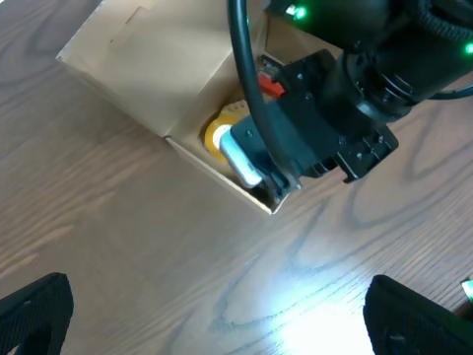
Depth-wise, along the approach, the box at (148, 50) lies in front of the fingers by 31.0 cm.
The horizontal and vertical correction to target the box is 7.5 cm to the left and 4.3 cm up.
